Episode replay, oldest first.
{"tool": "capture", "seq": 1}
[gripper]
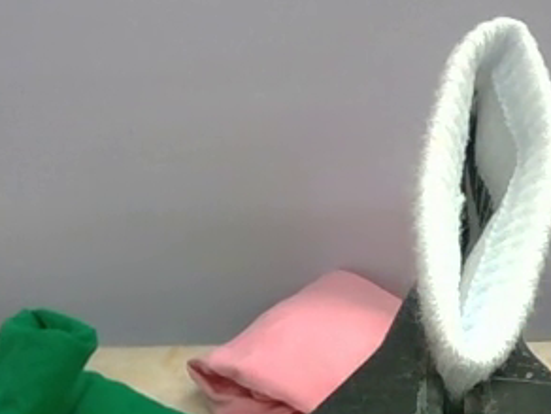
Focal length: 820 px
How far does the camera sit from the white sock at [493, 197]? 0.123 metres
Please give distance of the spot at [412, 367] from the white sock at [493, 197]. 0.036 metres
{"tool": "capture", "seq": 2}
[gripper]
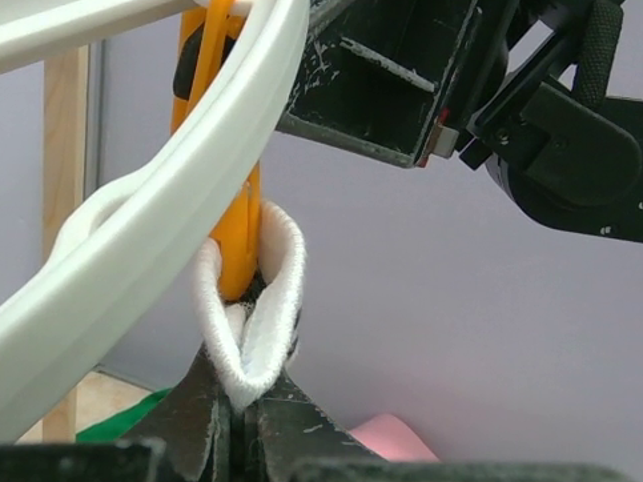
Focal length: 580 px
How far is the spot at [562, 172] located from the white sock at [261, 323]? 0.178 metres
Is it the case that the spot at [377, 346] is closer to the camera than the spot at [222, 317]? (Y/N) N
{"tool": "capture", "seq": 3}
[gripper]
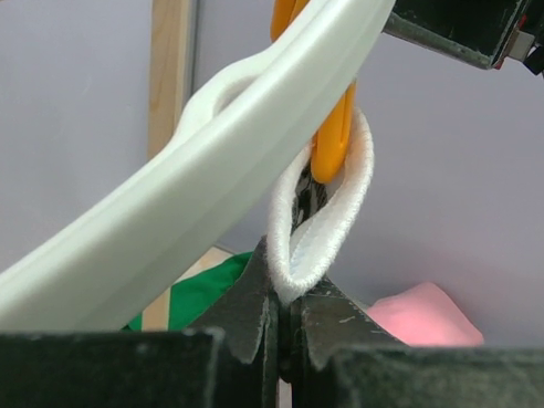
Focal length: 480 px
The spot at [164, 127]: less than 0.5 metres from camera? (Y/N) Y
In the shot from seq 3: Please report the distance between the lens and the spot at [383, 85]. 0.661 metres
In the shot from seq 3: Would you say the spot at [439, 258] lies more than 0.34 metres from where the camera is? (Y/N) Y
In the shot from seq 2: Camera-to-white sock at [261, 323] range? 0.110 metres
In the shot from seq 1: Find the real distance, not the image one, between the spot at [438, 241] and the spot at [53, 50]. 0.723 metres
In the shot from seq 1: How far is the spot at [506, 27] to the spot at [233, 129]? 0.643 metres
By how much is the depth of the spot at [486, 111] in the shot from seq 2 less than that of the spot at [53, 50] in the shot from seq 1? 0.532 metres
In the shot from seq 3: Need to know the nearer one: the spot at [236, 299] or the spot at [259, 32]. The spot at [236, 299]
